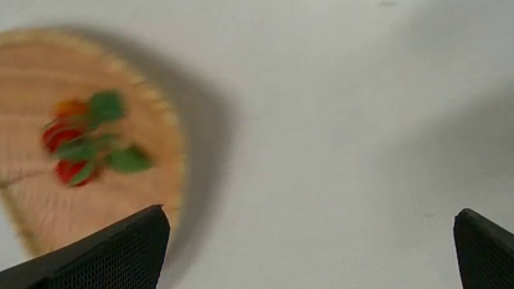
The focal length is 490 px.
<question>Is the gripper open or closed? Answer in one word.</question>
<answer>Open</answer>
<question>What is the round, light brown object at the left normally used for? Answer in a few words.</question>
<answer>Holding or serving food</answer>
<question>Tell me the sideways distance I'd have to cover to line up with the spot at (86,140). Answer in m. Roughly is fine.</question>
<answer>0.16 m left</answer>
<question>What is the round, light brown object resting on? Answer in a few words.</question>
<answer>A white surface</answer>
<question>In which lateral direction, left or right, does the bowl at (8,103) sit relative to the gripper?</question>
<answer>left</answer>
<question>How far from the camera would you say the spot at (86,140) is (m)? Roughly is fine.</question>
<answer>about 0.33 m</answer>
